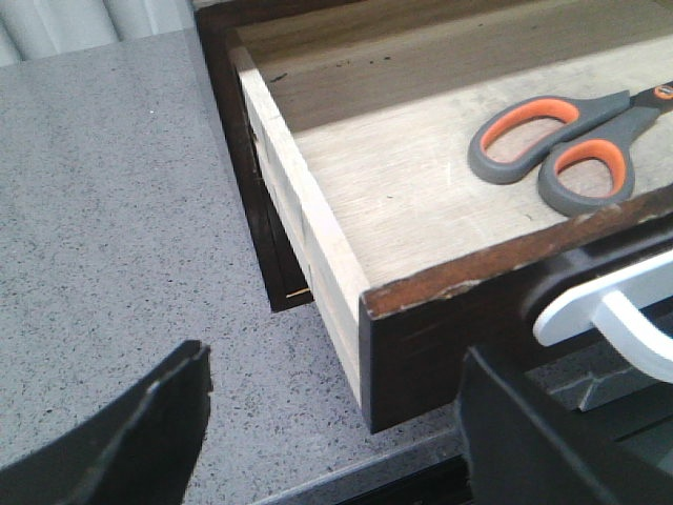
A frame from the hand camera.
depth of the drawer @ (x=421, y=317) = 13.8cm
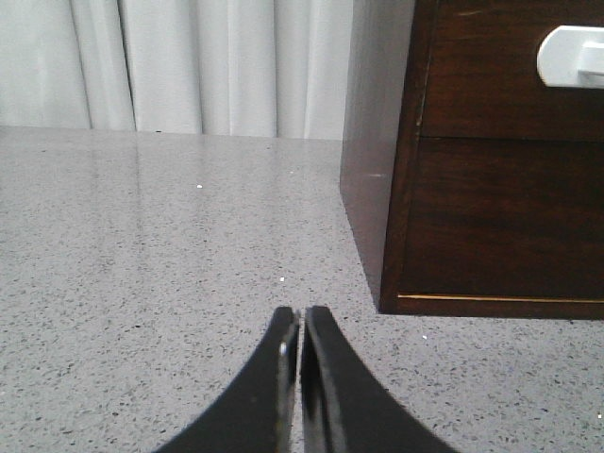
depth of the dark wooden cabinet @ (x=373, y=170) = 32.5cm
